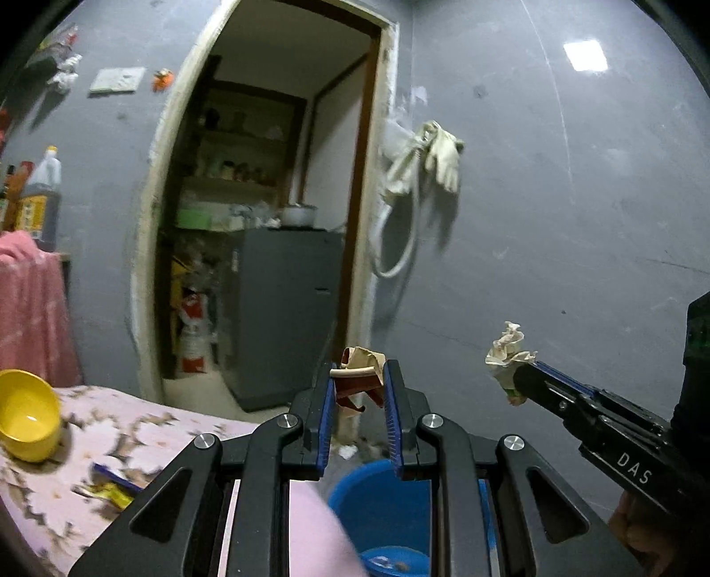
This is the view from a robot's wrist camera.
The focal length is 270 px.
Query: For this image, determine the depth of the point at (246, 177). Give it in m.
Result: 1.78 m.
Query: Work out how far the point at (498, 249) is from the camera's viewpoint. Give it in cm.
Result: 66 cm.
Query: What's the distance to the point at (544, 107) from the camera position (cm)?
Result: 47 cm.
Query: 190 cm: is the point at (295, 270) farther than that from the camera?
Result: No.
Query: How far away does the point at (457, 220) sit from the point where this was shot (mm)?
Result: 769 mm.
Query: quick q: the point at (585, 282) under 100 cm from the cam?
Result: Yes.
